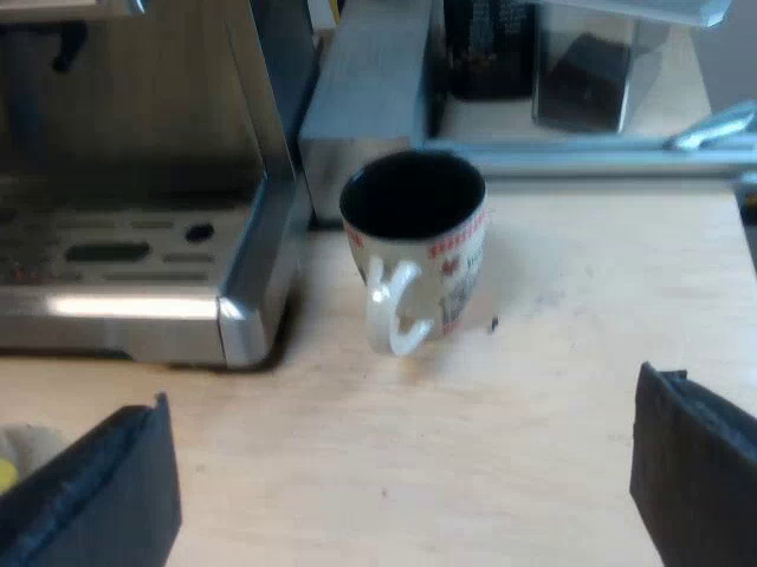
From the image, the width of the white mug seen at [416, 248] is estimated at 7.3 cm.
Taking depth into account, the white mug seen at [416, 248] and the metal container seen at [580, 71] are 28.6 cm apart.
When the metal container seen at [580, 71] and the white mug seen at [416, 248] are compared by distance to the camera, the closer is the white mug.
